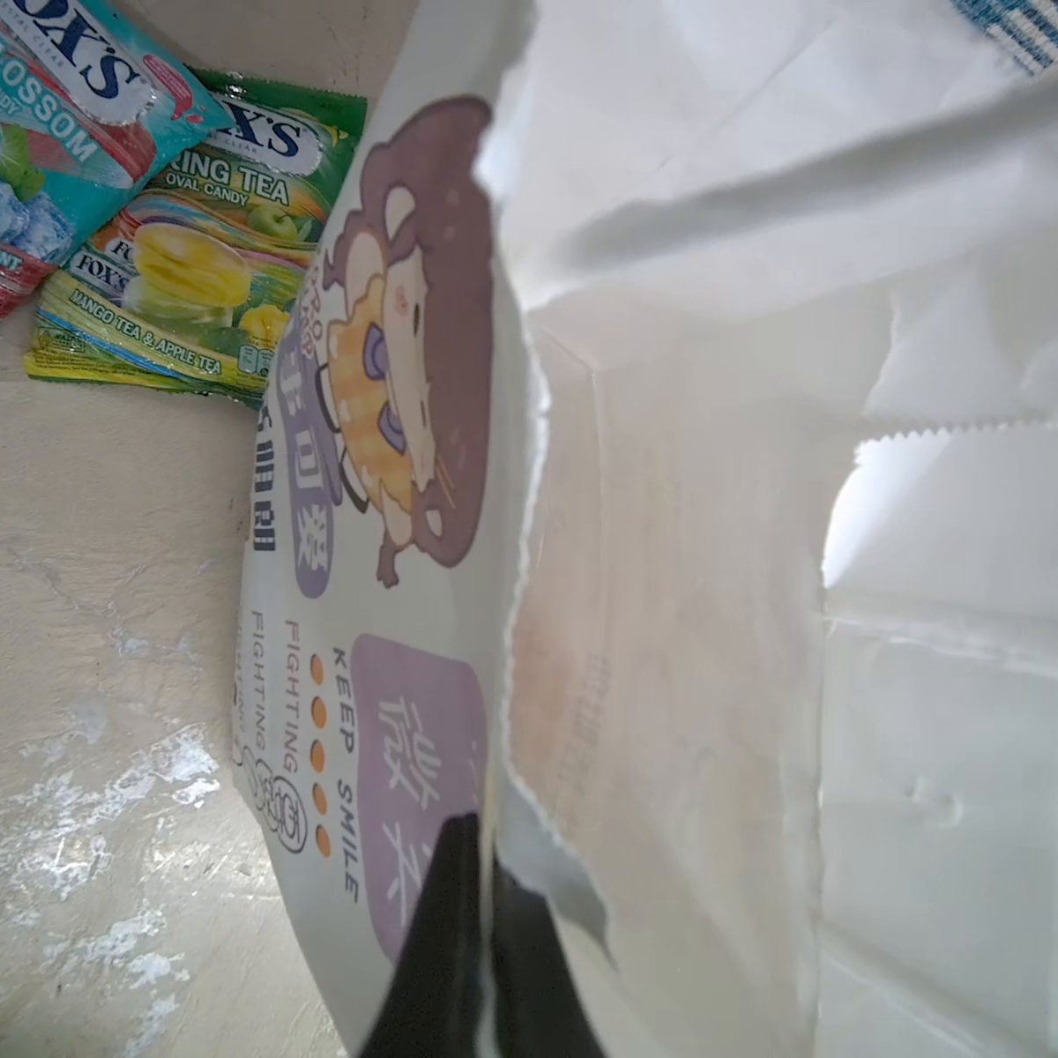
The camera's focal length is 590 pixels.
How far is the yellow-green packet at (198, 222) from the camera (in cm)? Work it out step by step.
Real span ~ 15.6 cm
Opposite edges: (136, 384), (254, 79)
Span in pixels = sqrt((254 - 136)**2 + (384 - 79)**2) = 327 px
Distance = focal length * real span / span in pixels = 590 * 15.6 / 327 = 28.1 cm
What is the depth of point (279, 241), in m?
0.298
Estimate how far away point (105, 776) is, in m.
0.276
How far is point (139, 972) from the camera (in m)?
0.276
